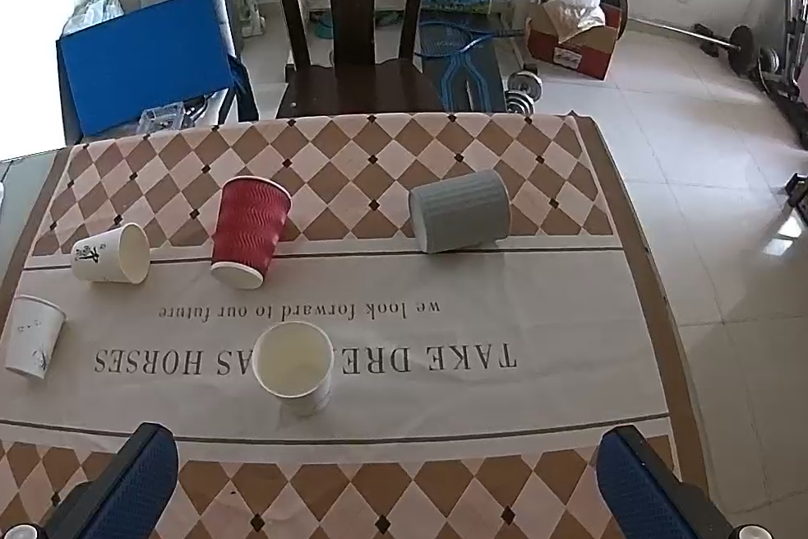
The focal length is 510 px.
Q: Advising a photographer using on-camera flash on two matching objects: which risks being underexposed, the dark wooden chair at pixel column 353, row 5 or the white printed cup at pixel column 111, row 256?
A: the dark wooden chair
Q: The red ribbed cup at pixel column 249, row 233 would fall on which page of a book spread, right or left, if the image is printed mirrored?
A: right
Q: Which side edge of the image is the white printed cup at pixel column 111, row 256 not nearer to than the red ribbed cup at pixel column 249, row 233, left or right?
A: right
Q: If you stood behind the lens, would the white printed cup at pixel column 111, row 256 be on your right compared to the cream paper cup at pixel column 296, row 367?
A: no
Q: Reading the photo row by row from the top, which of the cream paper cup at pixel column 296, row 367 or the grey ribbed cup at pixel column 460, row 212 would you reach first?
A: the grey ribbed cup
